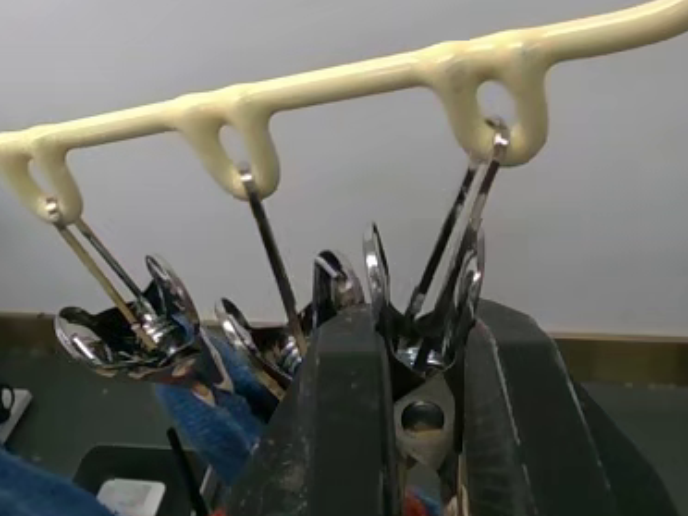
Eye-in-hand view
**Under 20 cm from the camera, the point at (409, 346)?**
Yes

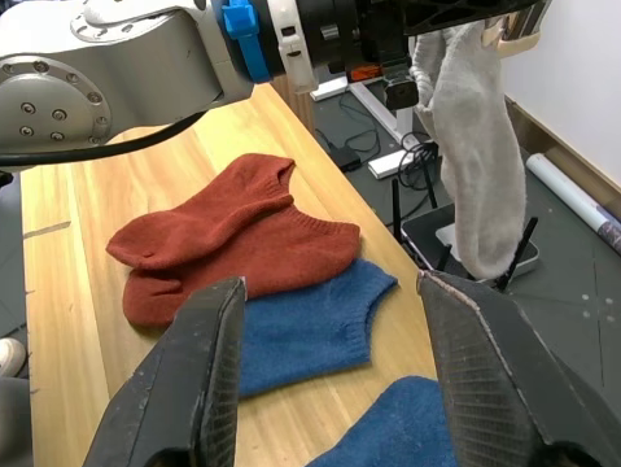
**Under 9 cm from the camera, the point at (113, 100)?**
No

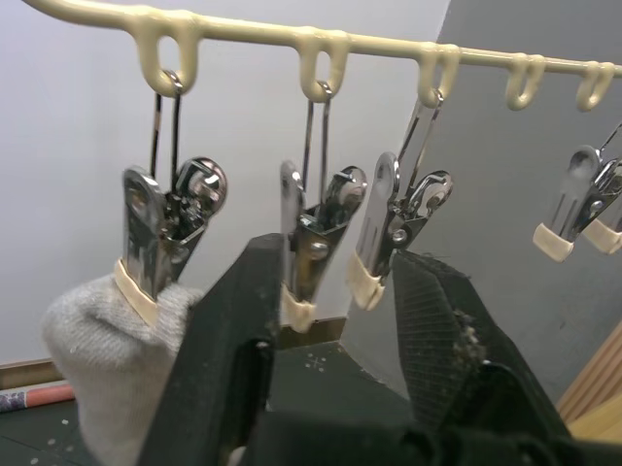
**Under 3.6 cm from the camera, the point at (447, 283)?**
No

